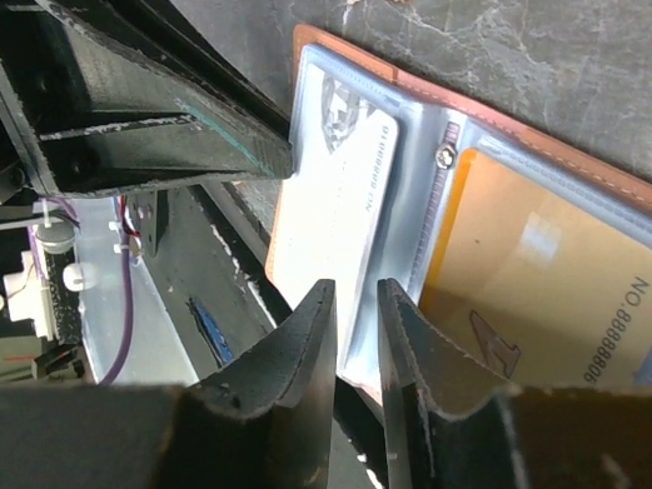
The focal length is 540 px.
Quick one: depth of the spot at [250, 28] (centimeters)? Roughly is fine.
It's 22 cm away.
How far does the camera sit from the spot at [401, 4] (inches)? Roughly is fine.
Approximately 6 in.
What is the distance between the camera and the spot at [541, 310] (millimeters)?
Estimated at 111 mm.
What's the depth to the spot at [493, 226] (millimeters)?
Roughly 118 mm from the viewpoint.
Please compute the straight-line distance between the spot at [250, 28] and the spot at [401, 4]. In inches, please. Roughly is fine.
Just about 4 in.
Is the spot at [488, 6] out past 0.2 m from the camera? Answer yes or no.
no
